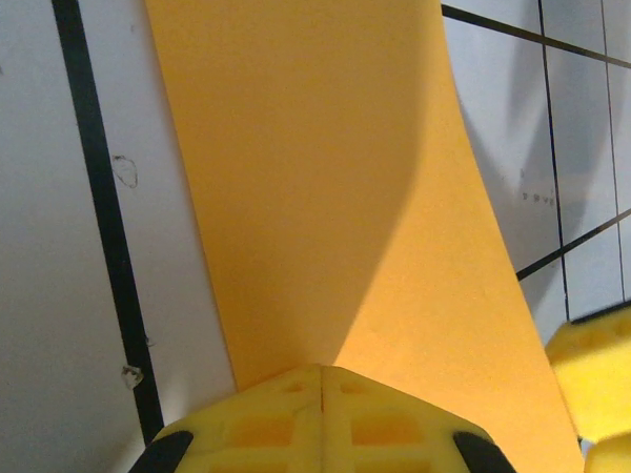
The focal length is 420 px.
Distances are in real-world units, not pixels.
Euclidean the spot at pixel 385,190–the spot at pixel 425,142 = 1 in
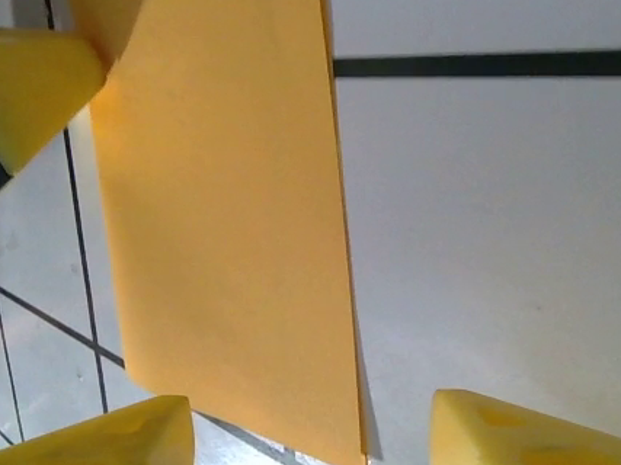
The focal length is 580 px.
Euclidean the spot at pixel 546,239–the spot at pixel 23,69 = 5 in
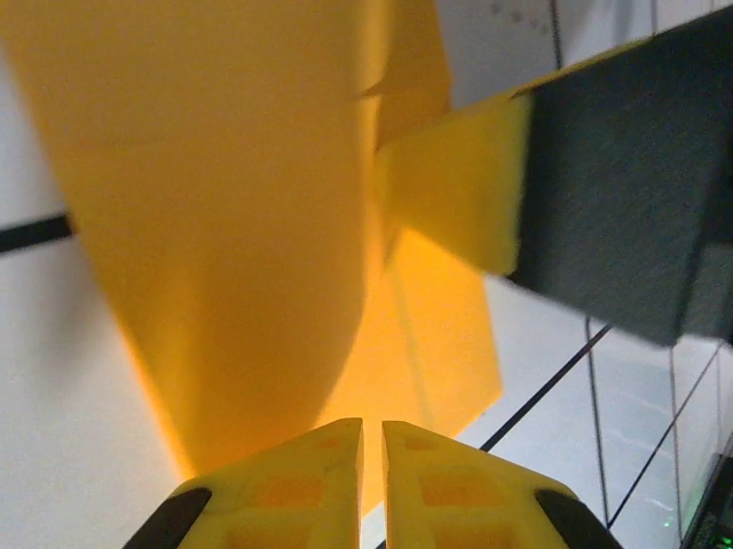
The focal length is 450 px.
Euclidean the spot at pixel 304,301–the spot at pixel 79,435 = 2 in
